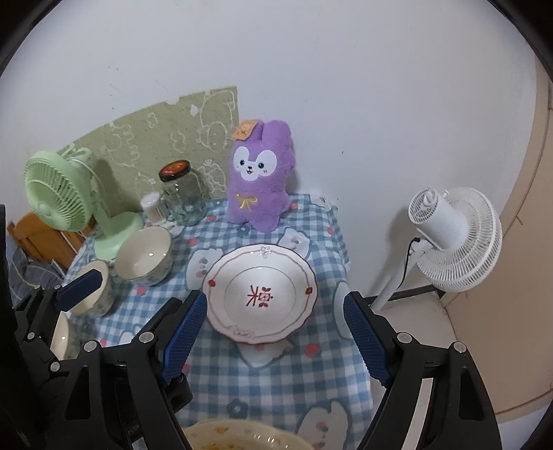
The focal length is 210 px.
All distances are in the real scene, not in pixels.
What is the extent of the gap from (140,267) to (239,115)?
36.6cm

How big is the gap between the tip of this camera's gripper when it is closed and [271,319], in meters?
0.189

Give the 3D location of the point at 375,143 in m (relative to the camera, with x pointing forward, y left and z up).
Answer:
(0.429, -0.239, 0.224)

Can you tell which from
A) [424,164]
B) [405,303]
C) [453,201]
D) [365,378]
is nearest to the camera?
[365,378]

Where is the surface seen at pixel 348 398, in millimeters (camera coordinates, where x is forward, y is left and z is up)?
(208, -97, -211)

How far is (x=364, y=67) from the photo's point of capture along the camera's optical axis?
30.2 centimetres

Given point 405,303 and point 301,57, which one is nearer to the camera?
point 301,57

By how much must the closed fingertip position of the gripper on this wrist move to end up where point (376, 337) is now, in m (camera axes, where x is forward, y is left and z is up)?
(-0.056, -0.041, -0.004)

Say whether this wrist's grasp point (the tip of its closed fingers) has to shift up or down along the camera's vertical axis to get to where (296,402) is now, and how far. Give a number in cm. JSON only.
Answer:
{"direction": "down", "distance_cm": 17.5}

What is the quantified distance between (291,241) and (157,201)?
326mm

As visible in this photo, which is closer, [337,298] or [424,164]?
[337,298]

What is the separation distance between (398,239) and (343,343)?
0.542 m

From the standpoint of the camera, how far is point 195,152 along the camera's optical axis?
1.426 ft

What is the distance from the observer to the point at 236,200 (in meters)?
0.411

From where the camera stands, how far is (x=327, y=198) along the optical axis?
0.542 metres

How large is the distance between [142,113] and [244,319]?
47.4 centimetres

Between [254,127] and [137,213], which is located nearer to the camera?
[254,127]

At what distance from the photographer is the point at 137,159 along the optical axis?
42.7 centimetres

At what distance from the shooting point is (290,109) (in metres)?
0.379

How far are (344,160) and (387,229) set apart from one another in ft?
1.008

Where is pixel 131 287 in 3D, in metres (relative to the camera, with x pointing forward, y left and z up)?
(0.353, 0.290, -0.099)

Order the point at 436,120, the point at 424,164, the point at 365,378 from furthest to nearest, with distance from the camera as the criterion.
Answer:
the point at 424,164, the point at 436,120, the point at 365,378

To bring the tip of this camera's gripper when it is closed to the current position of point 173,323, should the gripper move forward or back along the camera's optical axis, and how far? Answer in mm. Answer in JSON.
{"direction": "back", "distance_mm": 48}

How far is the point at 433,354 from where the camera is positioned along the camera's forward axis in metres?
0.058

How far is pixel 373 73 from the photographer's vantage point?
309mm

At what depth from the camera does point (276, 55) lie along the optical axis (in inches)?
11.64

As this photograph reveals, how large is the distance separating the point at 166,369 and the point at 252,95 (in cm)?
44.5
